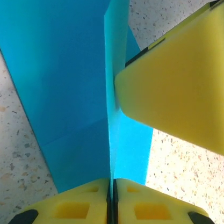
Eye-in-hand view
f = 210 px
In this photo, of the point at (73,34) and the point at (195,163), the one closer to the camera is the point at (73,34).
The distance of the point at (176,142) from the paper at (67,79) is about 11.1 cm.
The Euclidean distance from the point at (73,34) to the point at (42,144) measures 5.5 cm.
Seen from the camera, the point at (102,165) lies at a depth of 10.0 cm.
